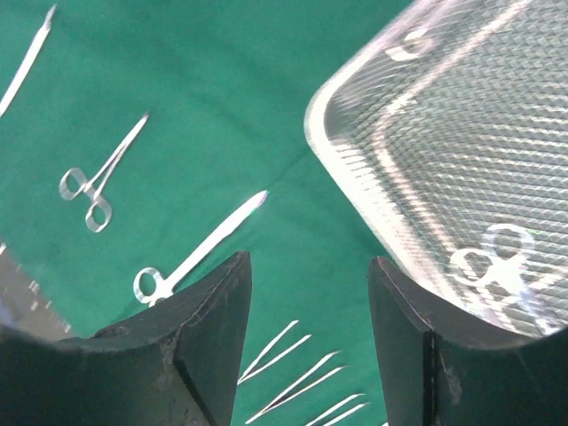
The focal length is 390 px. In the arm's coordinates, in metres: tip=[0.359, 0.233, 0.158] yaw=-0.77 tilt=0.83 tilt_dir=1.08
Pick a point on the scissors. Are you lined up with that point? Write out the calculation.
Scissors: pixel (86, 188)
Where the gripper would land if lowered straight down: (365, 225)
Error right in the image ≈ -0.266 m
Error up in the image ≈ 0.026 m
Image right, in the arm's axes = (cos(yaw), sin(yaw)) = (cos(-0.77), sin(-0.77)) = (0.718, -0.696)
Image up, in the arm's axes = (-sin(yaw), cos(yaw)) = (0.696, 0.718)
Move = error right × image right + error up × image up = -0.266 × (0.718, -0.696) + 0.026 × (0.696, 0.718) = (-0.173, 0.204) m
New position = tip + move = (0.359, 0.233) + (-0.173, 0.204) = (0.186, 0.437) m
Length of the move = √((-0.173)² + 0.204²) = 0.267 m
Lined up (within 0.02 m)? 0.267 ≥ 0.02, so no
